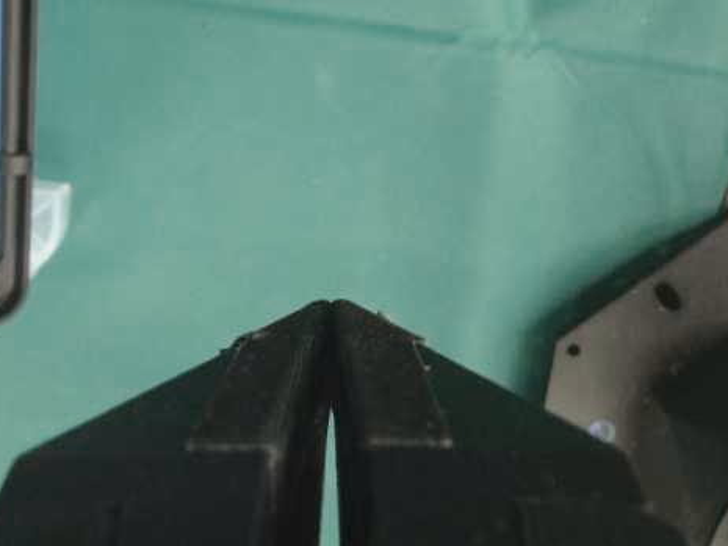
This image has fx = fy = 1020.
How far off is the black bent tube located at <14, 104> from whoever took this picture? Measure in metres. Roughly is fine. 0.27
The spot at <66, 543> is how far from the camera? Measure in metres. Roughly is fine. 0.08
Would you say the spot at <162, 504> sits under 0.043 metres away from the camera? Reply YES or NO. NO
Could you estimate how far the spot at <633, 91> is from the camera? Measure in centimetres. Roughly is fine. 38
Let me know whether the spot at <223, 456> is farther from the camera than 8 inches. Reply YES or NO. NO
